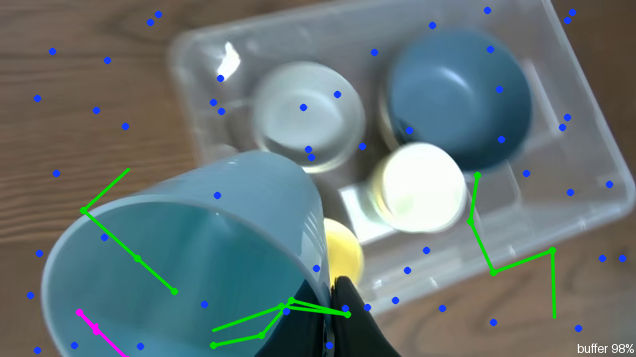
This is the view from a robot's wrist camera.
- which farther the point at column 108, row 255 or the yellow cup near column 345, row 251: The yellow cup near column 345, row 251
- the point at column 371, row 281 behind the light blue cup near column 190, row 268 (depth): 25 cm
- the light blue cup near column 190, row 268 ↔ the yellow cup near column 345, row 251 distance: 17 cm
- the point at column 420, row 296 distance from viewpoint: 40 cm
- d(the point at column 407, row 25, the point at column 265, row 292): 37 cm
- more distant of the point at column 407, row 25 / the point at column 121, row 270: The point at column 407, row 25
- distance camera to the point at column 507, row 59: 35 cm
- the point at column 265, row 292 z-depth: 15 cm
